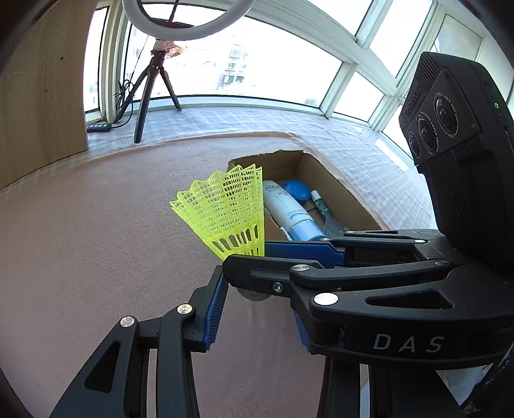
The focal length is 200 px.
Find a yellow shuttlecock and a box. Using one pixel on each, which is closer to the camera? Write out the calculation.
Yellow shuttlecock: pixel (224, 206), depth ≈ 10.7 cm
Box: pixel (281, 166), depth ≈ 33.7 cm
Compare the depths: 10.7 < 33.7
Answer: yellow shuttlecock
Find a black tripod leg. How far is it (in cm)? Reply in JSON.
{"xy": [163, 71], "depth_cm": 30.0}
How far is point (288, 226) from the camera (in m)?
0.246
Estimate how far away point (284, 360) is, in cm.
17.8
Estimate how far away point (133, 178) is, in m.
0.264
